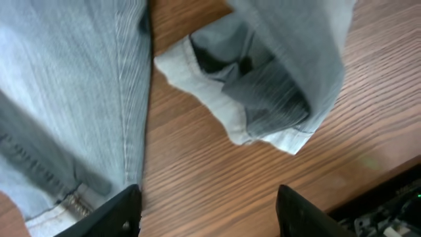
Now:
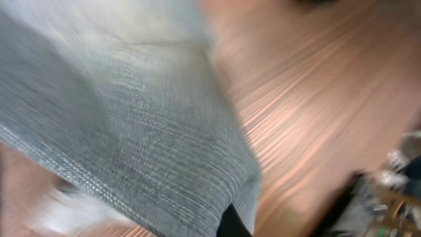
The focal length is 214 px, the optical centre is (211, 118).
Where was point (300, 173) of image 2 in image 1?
[404, 120]
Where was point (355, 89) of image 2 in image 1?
out of view
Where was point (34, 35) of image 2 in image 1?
out of view
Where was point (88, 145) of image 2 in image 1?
[228, 41]
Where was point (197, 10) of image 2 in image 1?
out of view
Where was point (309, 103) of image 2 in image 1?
out of view
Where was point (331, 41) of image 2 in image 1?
out of view
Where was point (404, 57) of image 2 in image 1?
out of view
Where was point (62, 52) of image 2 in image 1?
out of view
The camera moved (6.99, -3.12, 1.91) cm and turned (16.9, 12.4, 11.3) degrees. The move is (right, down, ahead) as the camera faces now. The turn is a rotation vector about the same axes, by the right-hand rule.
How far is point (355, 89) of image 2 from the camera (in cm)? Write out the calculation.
Same point in image 1: out of view, so can't triangulate
Depth by eye: about 36.1 cm
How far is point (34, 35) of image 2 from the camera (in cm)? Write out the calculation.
Same point in image 1: out of view, so can't triangulate
Depth by eye: about 16.4 cm
